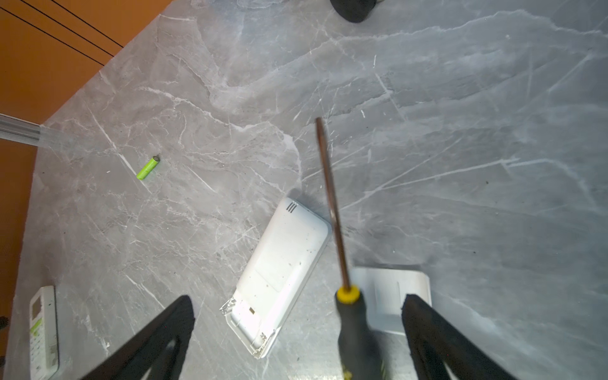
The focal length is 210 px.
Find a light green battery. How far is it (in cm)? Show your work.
Position in the image: (153, 162)
Edge pixels: (138, 179), (158, 156)
Size in the image = sqrt((158 - 138)^2 + (179 - 156)^2) = 30 px
True size ≈ 4.7 cm
Depth = focal length * true size / size in the image = 210 * 4.7 / 30 = 32.9 cm
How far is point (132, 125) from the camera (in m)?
0.371
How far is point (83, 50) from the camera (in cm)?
43.3
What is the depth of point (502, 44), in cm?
15.5
